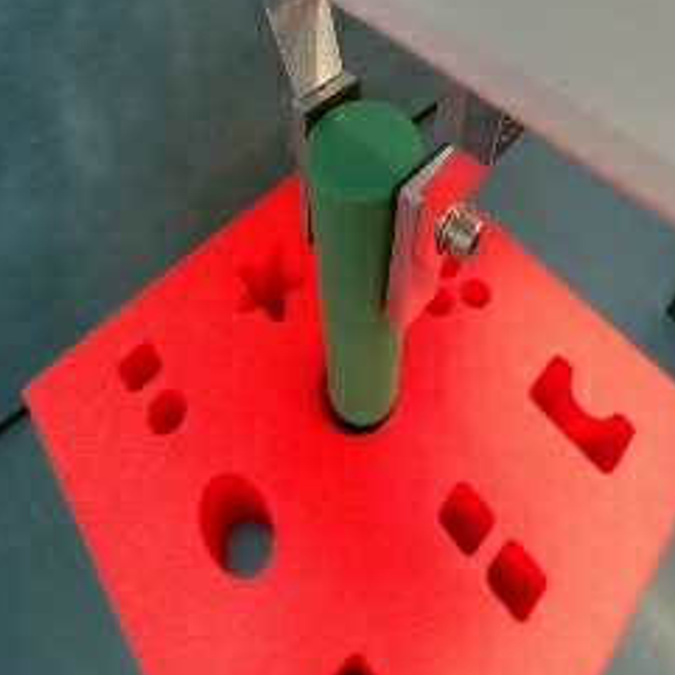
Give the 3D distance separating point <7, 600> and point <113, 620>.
54 millimeters
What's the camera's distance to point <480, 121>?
95 millimeters
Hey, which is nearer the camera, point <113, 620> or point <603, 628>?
Point <603, 628>
